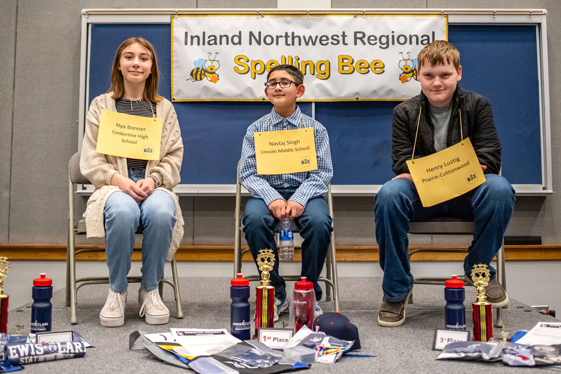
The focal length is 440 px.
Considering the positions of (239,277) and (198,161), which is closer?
(239,277)

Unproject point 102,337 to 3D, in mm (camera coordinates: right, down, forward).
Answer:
(-667, 562, 1632)

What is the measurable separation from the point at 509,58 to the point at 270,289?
279 cm

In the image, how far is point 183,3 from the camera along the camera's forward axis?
3.38 meters

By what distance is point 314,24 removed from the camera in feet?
10.6

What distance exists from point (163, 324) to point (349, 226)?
182 centimetres

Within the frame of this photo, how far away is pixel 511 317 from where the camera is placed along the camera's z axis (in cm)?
198

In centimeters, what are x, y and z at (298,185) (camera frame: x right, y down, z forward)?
(9, -1, 217)

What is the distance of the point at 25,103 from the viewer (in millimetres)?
3354

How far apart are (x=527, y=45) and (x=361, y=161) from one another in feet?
5.00

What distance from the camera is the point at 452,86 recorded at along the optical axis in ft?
6.41

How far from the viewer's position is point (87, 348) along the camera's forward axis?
1.47 metres

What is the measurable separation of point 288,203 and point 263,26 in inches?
71.3

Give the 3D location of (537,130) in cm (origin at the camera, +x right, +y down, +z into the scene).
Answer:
(191, -42, 323)

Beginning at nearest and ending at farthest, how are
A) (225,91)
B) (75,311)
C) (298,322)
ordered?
(298,322) < (75,311) < (225,91)

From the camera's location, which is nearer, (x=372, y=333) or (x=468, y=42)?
(x=372, y=333)

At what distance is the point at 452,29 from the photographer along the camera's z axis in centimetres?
328

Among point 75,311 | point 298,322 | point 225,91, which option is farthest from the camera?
point 225,91

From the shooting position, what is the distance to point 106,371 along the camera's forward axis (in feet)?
4.08

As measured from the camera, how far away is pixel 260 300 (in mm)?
1512

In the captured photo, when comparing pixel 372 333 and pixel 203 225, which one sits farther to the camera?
pixel 203 225

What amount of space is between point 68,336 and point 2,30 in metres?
2.95

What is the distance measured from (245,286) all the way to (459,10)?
2.80 metres
